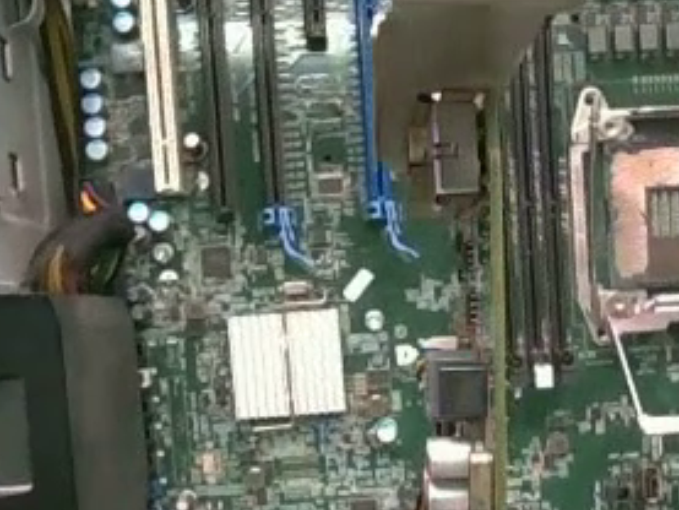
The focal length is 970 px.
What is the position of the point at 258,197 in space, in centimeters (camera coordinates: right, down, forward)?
(-3.2, -2.2, 39.2)

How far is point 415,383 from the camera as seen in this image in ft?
1.269

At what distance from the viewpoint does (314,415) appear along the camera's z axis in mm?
385

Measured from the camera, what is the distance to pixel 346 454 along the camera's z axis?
15.16 inches

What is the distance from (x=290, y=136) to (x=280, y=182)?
0.066 ft

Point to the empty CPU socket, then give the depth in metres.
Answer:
(675, 219), 0.390 metres

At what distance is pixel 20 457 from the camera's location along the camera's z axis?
0.854ft

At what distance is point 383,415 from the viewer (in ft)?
1.267

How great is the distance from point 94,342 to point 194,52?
0.454ft

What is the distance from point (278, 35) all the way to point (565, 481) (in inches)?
8.36

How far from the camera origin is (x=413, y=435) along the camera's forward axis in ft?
1.264

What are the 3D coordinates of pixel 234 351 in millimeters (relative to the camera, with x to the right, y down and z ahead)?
(-41, 39, 381)

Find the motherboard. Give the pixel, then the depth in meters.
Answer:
(307, 158), 0.393 meters

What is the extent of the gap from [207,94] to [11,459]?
177mm

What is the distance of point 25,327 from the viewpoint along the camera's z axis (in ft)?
0.876

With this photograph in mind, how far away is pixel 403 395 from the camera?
0.387 meters
